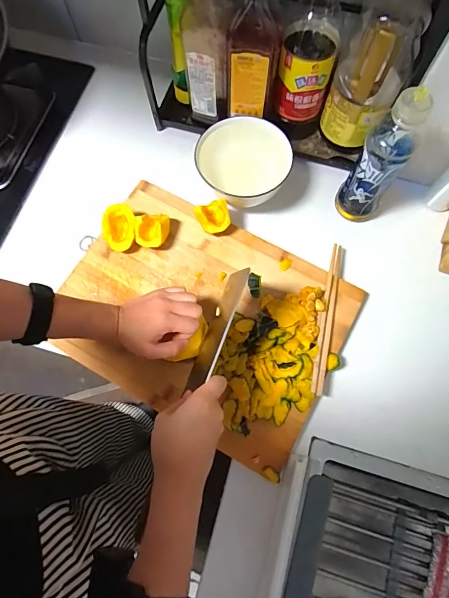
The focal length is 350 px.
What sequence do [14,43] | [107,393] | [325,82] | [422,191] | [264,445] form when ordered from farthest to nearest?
[107,393]
[14,43]
[422,191]
[325,82]
[264,445]

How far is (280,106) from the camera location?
586mm

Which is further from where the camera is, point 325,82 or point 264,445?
point 325,82

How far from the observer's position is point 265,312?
0.53 metres

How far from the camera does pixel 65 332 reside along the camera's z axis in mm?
406

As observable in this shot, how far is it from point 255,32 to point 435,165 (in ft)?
1.14

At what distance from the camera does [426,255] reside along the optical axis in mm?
635

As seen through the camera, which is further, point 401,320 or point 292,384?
point 401,320

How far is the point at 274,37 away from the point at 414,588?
0.80m

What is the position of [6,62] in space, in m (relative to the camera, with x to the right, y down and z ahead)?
(-0.391, -0.424, 0.635)

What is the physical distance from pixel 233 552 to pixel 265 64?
0.72m

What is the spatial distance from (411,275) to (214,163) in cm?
42.0

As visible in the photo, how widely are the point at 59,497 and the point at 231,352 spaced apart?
0.26 meters

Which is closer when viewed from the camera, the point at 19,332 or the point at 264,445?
the point at 19,332

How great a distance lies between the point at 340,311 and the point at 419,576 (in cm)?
40.0

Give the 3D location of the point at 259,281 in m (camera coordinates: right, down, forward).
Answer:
(0.055, -0.027, 0.549)

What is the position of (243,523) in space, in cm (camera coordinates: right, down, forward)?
(3.1, 36.8, 58.1)

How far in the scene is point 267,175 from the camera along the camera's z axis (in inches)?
27.37

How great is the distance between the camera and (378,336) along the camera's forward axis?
0.69 meters

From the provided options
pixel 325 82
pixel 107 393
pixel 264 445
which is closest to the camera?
pixel 264 445

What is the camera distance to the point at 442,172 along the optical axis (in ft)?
1.87

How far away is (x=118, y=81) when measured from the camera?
75.5 centimetres

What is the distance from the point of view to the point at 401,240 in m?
0.65
